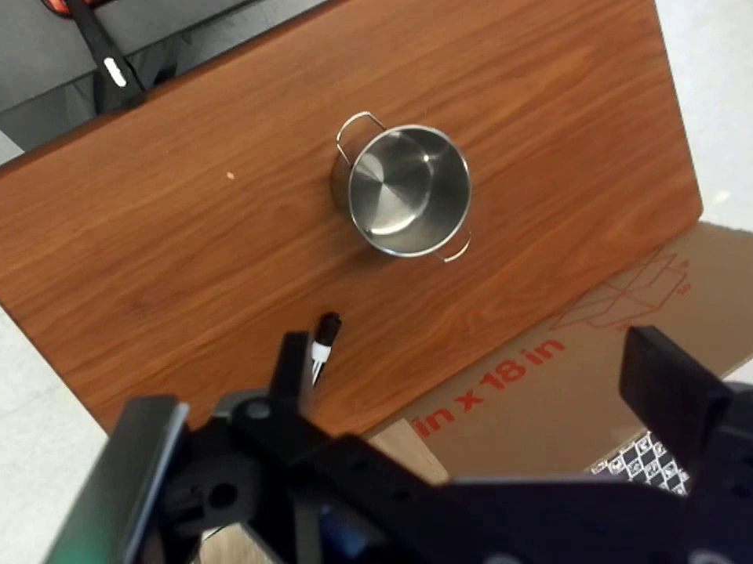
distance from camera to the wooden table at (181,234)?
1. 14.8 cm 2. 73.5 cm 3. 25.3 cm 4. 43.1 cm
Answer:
4
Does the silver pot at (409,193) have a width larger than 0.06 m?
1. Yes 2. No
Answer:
1
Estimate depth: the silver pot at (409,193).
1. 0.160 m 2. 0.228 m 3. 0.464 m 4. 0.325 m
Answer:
3
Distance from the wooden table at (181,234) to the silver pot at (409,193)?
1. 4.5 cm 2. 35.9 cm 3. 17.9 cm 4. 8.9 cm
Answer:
3
